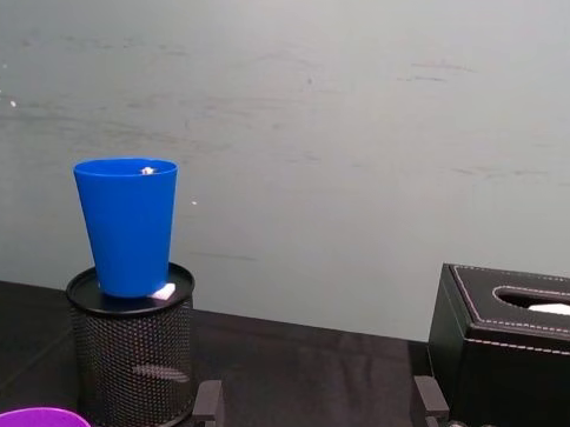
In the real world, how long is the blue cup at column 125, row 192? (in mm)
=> 95 millimeters
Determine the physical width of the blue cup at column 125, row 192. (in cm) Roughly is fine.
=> 5 centimeters
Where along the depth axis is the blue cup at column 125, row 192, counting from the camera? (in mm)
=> 263 millimeters
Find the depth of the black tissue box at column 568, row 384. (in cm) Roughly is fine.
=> 30 centimeters
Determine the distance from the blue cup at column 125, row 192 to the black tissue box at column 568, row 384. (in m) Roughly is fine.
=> 0.30 meters
